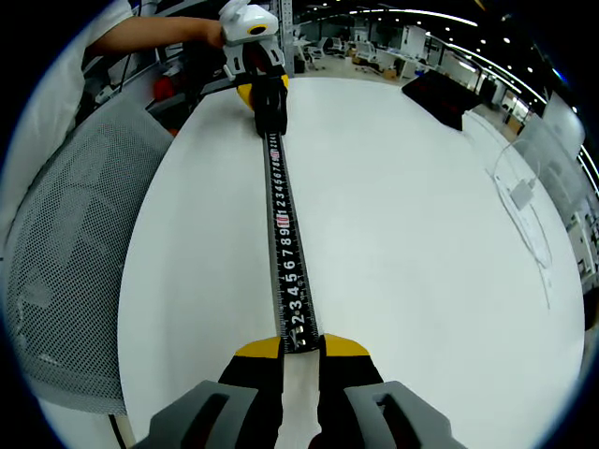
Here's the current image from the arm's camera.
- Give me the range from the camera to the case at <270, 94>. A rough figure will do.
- 22 centimeters
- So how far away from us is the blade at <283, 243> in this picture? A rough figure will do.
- 16 centimeters
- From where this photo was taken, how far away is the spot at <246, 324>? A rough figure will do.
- 13 centimeters
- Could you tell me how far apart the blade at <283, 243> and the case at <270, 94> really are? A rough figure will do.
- 22 centimeters
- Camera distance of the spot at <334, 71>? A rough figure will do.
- 254 centimeters
